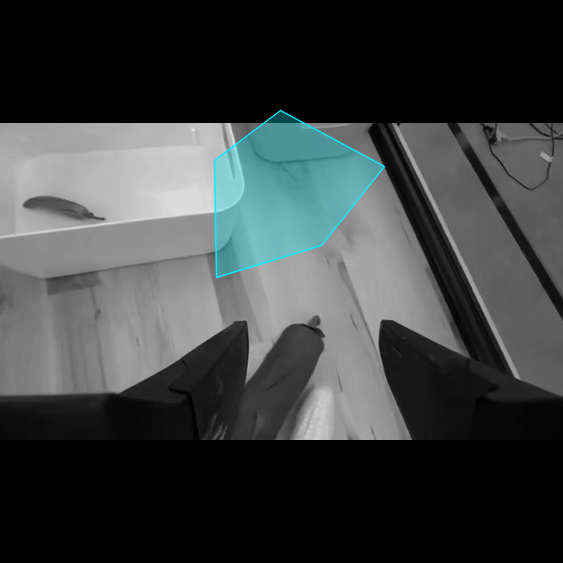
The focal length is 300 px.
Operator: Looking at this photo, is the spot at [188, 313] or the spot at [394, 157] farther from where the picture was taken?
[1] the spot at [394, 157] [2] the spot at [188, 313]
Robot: 1
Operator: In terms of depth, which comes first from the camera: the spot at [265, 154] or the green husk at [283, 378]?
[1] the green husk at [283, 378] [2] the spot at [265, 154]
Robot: 1
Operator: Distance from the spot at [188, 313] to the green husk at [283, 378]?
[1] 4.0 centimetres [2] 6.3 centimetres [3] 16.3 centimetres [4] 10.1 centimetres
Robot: 4
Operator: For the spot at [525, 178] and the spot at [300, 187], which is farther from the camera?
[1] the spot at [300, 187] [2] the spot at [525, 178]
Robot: 2
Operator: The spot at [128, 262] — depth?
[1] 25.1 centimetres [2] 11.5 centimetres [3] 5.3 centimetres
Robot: 1
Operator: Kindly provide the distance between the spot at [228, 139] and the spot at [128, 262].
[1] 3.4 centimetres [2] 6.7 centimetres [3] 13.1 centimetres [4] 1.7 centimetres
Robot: 3
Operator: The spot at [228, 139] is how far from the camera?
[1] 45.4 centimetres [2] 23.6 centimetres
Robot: 2
